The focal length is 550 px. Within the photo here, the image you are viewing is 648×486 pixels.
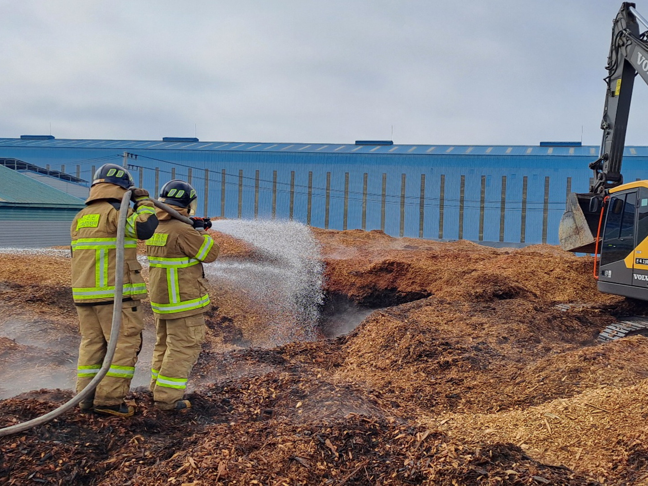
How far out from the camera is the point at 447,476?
11.3 ft

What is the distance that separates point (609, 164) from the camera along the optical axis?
11456mm

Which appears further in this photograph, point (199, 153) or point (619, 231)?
point (199, 153)

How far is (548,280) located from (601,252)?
8.83ft

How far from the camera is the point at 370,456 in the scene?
3805 millimetres

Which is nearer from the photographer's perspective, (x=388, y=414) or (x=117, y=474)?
(x=117, y=474)

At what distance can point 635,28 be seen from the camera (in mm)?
11136

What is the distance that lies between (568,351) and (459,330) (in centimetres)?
183

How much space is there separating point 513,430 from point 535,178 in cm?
3001

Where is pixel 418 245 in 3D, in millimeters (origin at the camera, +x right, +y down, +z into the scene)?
(3719, 115, 21278)

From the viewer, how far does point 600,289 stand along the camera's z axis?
9.52 meters

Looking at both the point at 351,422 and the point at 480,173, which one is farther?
the point at 480,173

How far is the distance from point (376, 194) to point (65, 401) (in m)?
30.4

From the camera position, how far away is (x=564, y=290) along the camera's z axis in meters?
11.7

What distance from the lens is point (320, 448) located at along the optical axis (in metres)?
3.87

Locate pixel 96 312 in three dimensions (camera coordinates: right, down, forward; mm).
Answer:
(-1878, 573, 4693)

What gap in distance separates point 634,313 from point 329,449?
825 cm

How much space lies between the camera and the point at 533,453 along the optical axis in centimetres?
427

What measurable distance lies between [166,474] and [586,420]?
3.49m

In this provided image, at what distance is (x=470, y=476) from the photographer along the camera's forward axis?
11.2 ft

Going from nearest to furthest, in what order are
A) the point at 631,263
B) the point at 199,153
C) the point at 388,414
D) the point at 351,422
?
the point at 351,422, the point at 388,414, the point at 631,263, the point at 199,153

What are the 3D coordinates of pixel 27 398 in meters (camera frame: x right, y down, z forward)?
(-2.51, 1.32, 4.84)

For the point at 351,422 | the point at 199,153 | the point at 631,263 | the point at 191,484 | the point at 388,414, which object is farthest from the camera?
the point at 199,153
